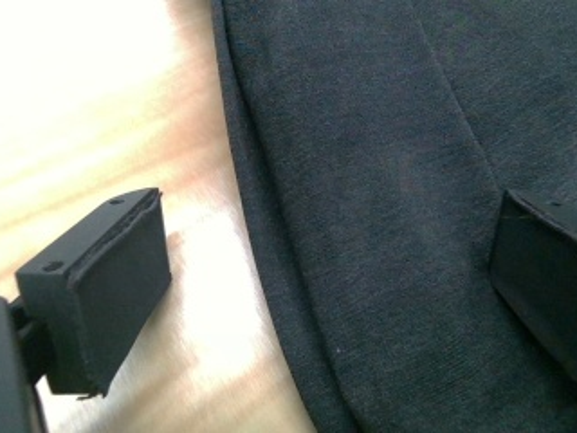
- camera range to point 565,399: 8.2 centimetres
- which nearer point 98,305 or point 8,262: point 98,305
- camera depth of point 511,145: 11.6 centimetres
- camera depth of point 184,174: 11.5 centimetres
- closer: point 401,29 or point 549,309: point 549,309
